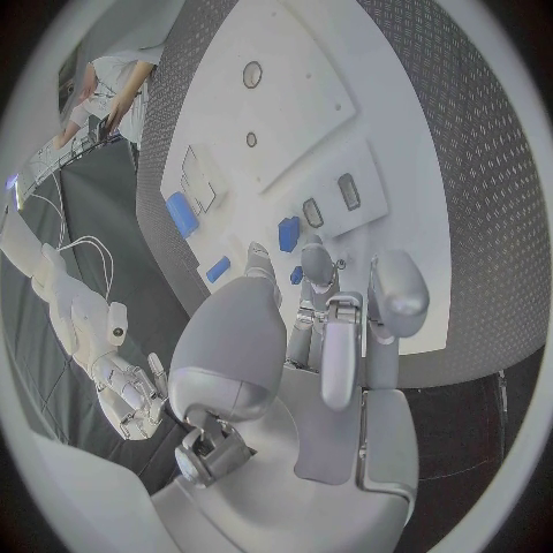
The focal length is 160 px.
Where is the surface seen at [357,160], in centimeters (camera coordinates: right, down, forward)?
(5.9, -6.9, 9.7)

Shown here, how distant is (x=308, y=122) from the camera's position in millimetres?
100

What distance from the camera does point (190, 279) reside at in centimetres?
38.8

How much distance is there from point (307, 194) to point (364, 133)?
0.211 feet

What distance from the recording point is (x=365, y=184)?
0.102 m

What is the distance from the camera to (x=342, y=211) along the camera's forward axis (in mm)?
121

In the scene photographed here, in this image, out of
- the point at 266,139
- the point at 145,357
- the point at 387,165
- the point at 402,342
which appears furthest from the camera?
the point at 145,357

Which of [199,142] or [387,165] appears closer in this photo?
[387,165]

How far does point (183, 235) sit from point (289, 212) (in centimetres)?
19.7

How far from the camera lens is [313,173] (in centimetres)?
12.1

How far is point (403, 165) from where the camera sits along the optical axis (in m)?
0.083

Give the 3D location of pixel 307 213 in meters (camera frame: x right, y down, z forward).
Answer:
(0.026, -0.046, 0.140)

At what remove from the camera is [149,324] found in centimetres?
79.6

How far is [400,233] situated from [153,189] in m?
0.472

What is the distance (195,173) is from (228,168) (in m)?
0.052

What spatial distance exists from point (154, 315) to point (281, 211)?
1.121 meters

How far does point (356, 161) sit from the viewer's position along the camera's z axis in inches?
3.86

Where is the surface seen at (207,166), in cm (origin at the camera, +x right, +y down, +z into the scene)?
(-8.8, -10.8, 16.4)

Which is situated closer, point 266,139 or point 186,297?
point 266,139

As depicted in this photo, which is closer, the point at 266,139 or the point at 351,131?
the point at 351,131

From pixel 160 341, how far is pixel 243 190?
1050 millimetres

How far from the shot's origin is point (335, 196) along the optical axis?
0.390 ft

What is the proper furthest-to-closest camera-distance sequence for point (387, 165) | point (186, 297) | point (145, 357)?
point (145, 357) > point (186, 297) > point (387, 165)
